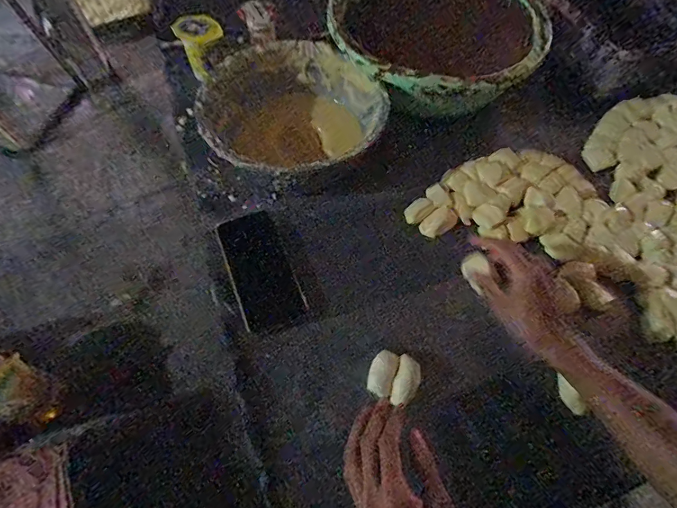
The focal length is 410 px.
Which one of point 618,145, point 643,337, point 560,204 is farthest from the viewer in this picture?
point 618,145

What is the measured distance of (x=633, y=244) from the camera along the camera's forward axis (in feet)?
1.818

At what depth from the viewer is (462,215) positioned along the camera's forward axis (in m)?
0.587

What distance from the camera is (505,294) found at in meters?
0.456

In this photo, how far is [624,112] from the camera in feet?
2.250

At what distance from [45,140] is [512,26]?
1.960 meters

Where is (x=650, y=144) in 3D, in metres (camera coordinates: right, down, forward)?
(0.517, -0.181, 0.651)

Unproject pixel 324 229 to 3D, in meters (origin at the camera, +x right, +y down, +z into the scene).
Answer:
(-0.020, -0.036, 0.599)

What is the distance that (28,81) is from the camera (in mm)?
2064

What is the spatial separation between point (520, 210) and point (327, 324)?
0.320m

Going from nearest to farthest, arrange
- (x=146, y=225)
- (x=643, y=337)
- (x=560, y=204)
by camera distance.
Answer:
1. (x=643, y=337)
2. (x=560, y=204)
3. (x=146, y=225)

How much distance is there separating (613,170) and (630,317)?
0.267m

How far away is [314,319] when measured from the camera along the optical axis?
54.6 centimetres

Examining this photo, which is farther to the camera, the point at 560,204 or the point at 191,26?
the point at 191,26

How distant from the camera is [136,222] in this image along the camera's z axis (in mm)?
1613

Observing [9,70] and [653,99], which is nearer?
[653,99]

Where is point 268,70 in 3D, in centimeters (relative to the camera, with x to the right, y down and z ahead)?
(-11.0, -28.9, 64.1)

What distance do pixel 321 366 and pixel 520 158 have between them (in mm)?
439

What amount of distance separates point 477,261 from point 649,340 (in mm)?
240

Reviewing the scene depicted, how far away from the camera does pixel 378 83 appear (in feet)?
1.932

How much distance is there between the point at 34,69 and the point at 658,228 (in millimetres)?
2636

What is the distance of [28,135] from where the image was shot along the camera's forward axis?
2002mm

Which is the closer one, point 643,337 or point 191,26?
point 643,337
